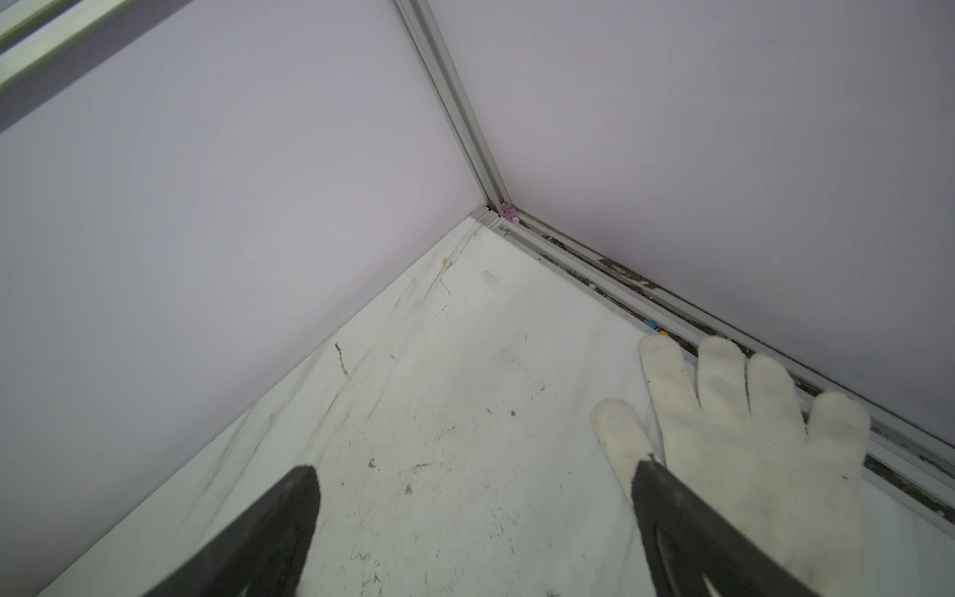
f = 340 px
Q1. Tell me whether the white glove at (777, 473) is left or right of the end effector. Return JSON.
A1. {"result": "right"}

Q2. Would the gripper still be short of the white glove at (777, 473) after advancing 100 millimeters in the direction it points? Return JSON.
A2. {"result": false}

